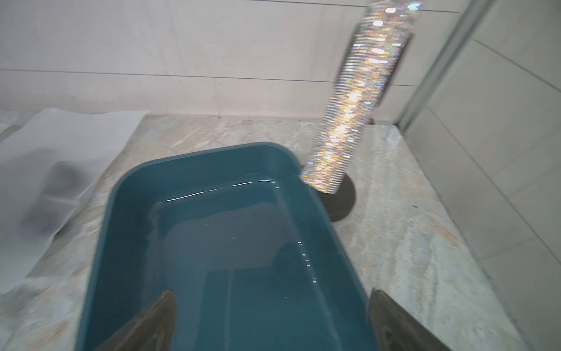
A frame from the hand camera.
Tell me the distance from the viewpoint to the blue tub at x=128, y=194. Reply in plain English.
In this image, the depth of the blue tub at x=128, y=194 is roughly 26.2 cm.
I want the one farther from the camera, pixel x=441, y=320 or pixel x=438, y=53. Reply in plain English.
In terms of distance to the camera, between pixel x=441, y=320 and pixel x=438, y=53 the larger belongs to pixel x=438, y=53.
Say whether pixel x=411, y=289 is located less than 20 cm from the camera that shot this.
no
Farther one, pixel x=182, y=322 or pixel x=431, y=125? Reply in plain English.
As for pixel x=182, y=322 and pixel x=431, y=125, the farther away is pixel x=431, y=125.
